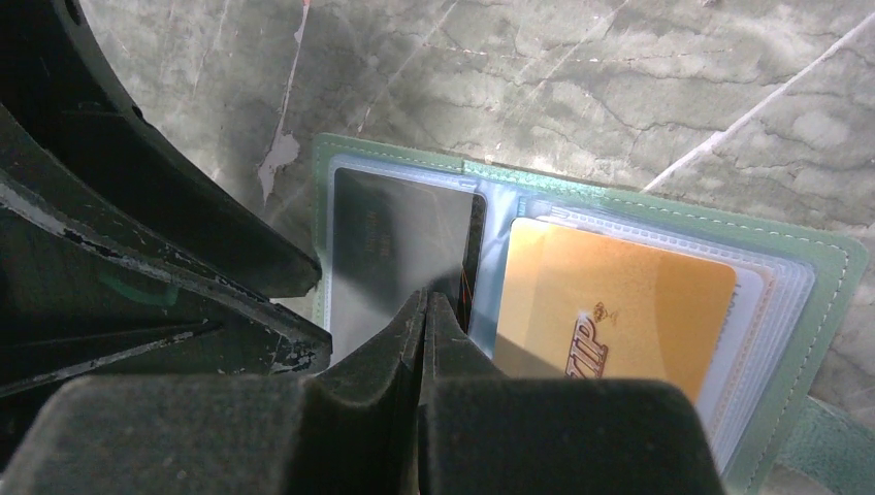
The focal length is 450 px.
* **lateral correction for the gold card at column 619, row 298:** right
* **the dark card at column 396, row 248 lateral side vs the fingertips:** left
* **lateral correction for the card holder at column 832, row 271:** right 10 centimetres
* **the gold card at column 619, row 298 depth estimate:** 12 centimetres
